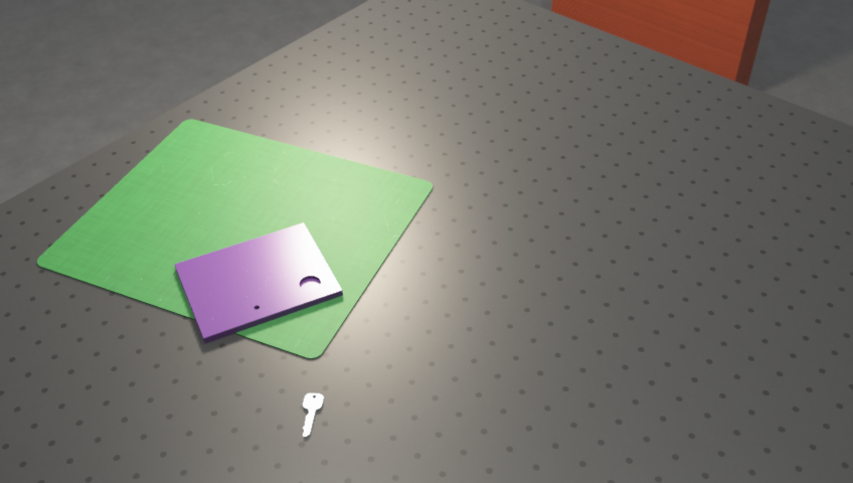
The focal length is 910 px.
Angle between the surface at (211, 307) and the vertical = 90°
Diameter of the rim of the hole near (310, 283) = 0.024 m
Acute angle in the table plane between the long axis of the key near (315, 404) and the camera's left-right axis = 84°
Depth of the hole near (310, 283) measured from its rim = 0.005 m
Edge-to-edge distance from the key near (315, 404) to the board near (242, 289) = 0.110 m
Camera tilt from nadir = 47°
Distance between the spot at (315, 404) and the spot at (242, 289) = 0.175 m
